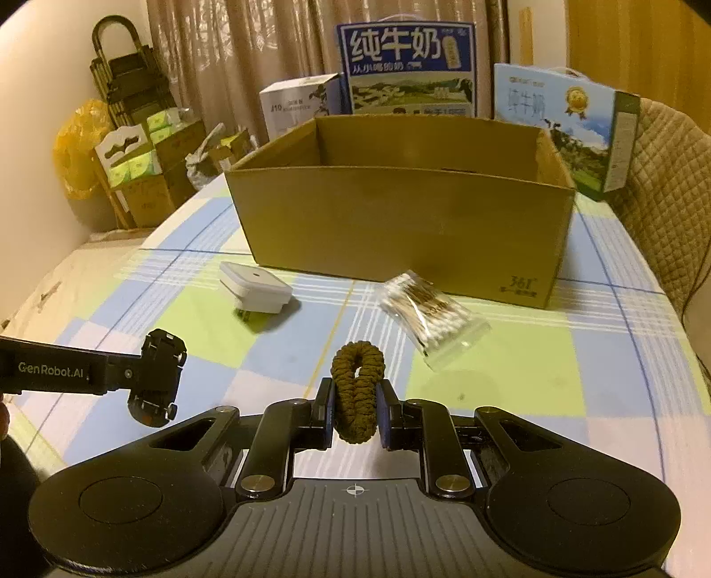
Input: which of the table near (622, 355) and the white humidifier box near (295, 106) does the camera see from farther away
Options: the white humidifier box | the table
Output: the white humidifier box
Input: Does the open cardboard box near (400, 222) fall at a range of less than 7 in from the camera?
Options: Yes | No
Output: No
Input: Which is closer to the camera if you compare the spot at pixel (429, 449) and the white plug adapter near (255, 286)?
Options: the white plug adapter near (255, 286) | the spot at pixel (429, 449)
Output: the spot at pixel (429, 449)
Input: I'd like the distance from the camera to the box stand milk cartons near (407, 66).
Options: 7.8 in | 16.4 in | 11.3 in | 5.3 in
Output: 16.4 in
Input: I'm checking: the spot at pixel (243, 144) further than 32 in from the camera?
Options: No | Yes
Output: Yes
